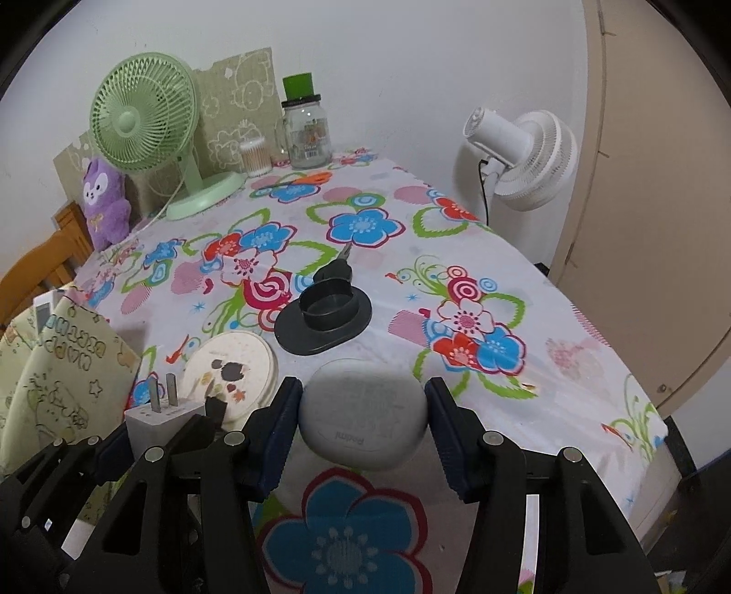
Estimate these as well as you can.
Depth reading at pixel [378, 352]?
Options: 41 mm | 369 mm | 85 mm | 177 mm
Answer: 177 mm
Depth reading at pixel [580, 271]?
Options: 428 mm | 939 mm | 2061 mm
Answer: 939 mm
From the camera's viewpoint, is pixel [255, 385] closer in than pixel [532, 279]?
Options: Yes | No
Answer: Yes
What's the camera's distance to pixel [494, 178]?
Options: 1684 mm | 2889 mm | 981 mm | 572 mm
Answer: 572 mm
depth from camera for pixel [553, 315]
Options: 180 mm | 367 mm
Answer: 180 mm
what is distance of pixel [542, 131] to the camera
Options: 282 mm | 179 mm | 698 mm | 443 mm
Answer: 443 mm
